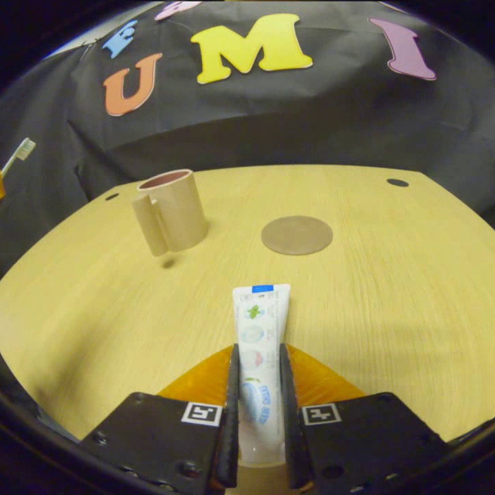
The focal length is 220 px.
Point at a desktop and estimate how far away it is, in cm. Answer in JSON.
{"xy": [406, 309], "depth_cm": 16.7}
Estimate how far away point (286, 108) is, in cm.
48.2
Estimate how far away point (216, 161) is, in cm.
63.6
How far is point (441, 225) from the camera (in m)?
0.265
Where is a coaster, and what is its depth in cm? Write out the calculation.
Location: (298, 234)
Edges: (260, 235), (333, 235)
Size in pixels = 333 - 260 = 73 px
Real size ≈ 9.3 cm
Depth = focal length · real size / size in pixels = 220 · 9.3 / 73 = 28.0 cm
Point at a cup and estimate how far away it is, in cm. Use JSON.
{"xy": [171, 209], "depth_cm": 25.3}
